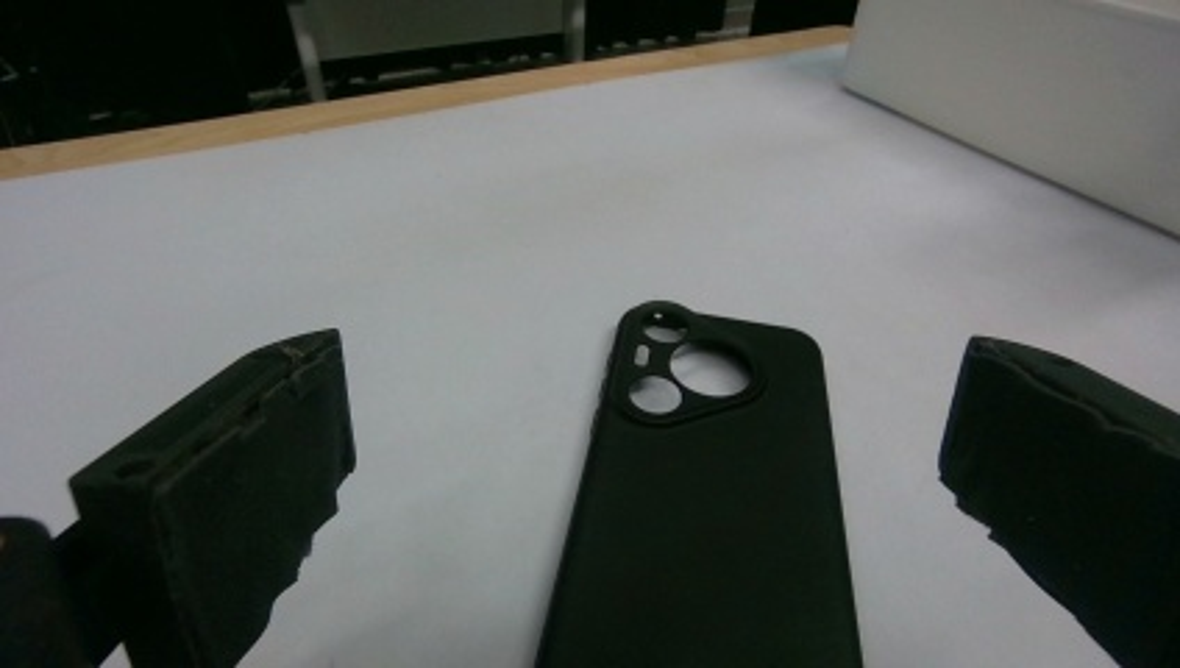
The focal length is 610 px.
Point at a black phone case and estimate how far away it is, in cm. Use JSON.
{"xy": [705, 580], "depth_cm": 15.6}
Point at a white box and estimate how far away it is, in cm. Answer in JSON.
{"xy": [1042, 76], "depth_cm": 34.2}
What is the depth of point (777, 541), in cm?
16.6
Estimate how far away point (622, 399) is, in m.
0.201
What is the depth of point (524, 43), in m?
1.773
